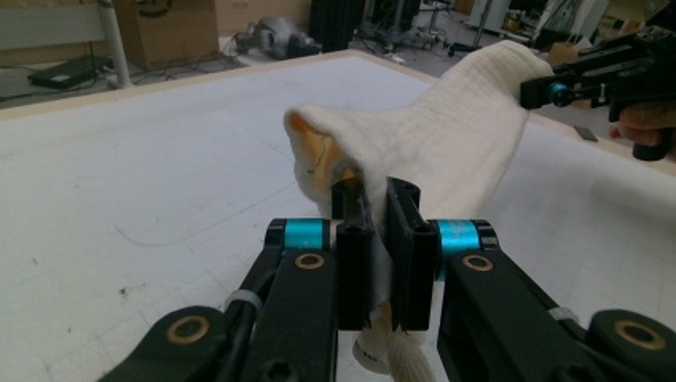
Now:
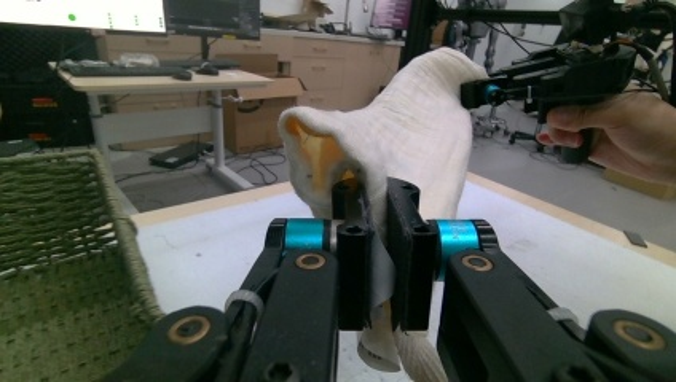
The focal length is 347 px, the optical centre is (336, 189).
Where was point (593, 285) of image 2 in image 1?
[554, 184]
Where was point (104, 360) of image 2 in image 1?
out of view
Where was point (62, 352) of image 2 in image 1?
out of view
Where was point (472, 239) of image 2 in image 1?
on the gripper
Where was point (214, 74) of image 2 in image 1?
out of view
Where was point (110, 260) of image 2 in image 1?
out of view
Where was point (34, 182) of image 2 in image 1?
out of view
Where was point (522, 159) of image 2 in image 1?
hidden
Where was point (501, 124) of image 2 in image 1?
[441, 36]
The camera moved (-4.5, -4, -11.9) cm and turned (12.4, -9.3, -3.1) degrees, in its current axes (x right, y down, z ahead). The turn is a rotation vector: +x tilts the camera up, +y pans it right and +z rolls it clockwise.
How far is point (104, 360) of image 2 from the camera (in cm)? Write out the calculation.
Same point in image 1: out of view, so can't triangulate
Estimated depth ≈ 26.0 cm
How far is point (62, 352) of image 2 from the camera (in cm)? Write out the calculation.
Same point in image 1: out of view, so can't triangulate
Estimated depth ≈ 26.2 cm
